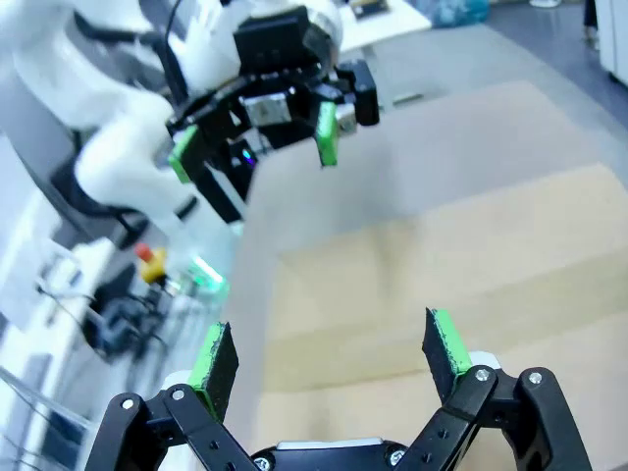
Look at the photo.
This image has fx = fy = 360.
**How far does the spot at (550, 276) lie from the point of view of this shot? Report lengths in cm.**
22.2

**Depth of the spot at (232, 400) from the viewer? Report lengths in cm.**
38.9

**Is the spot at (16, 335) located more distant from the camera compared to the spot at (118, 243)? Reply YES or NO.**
NO

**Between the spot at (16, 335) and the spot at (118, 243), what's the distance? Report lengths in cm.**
202.5

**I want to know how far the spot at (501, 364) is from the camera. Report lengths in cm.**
20.1

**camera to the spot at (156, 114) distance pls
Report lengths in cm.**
57.9

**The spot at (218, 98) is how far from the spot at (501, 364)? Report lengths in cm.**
26.4

